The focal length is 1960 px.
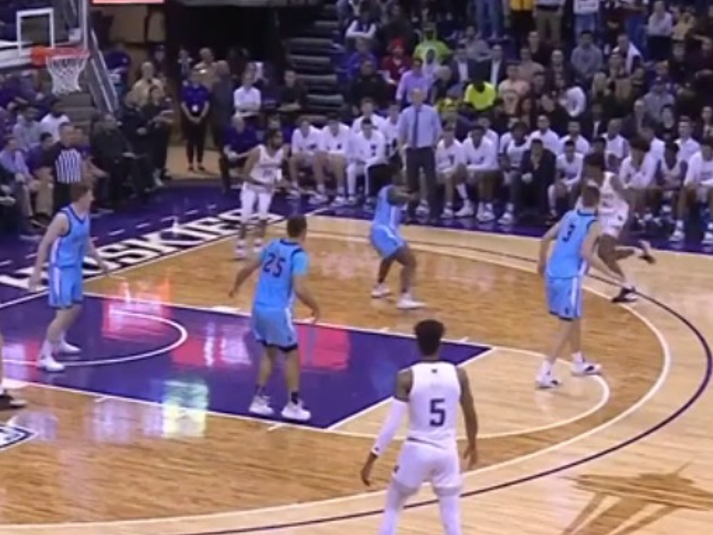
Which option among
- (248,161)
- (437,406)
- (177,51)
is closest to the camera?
(437,406)

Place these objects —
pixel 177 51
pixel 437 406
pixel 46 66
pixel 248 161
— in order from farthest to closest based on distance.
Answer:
pixel 177 51, pixel 46 66, pixel 248 161, pixel 437 406

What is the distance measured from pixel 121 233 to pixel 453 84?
6475 mm

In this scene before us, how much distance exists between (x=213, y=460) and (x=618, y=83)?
1365 centimetres

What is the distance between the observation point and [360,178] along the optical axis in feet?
88.7

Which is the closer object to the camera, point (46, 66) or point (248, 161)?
point (248, 161)

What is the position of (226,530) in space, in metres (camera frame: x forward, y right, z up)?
(12.78, -0.85, -1.71)

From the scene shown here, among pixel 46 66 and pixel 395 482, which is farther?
pixel 46 66

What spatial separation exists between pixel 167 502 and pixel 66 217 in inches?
143

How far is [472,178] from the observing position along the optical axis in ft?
84.2

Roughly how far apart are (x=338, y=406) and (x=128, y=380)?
2.01 metres

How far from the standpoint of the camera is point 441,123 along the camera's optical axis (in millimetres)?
27016

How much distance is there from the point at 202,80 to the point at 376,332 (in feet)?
36.2

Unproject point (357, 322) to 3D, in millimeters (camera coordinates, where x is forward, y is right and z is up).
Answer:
(19152, 14, -540)

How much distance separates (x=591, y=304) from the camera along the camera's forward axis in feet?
66.6

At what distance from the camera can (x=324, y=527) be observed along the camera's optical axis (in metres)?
12.8

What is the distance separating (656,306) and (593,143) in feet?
18.3

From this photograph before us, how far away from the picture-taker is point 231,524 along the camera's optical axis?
42.3ft

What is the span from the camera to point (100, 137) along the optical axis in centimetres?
2610

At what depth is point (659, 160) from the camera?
961 inches

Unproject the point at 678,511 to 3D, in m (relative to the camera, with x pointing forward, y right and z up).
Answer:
(13.10, 2.16, -1.64)

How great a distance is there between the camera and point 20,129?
25.2 metres

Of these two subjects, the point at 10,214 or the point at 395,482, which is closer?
the point at 395,482
